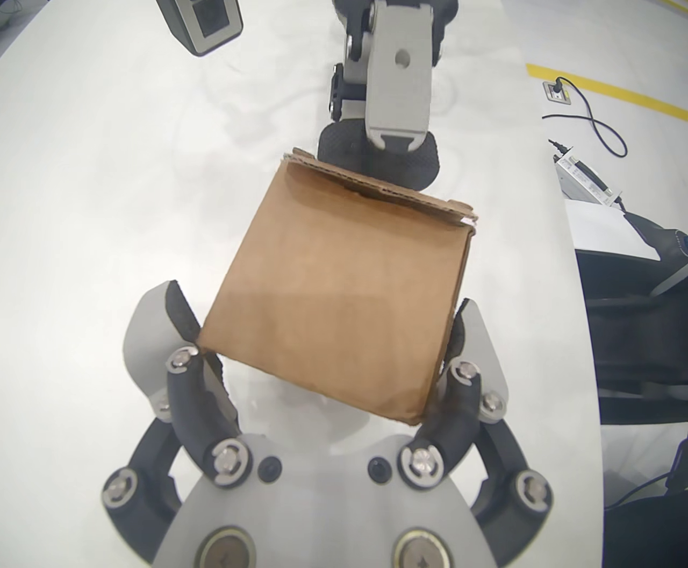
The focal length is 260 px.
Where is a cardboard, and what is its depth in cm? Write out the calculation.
Location: (337, 295)
Opposite edges: (239, 248), (451, 319)
Span in the image = sqrt((451 - 239)^2 + (319 - 248)^2) = 224 px
Real span ≈ 8.4 cm
Depth = focal length * real span / span in the image = 260 * 8.4 / 224 = 9.8 cm
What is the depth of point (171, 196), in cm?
19.2
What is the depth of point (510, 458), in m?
0.069
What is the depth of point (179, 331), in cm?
8.5
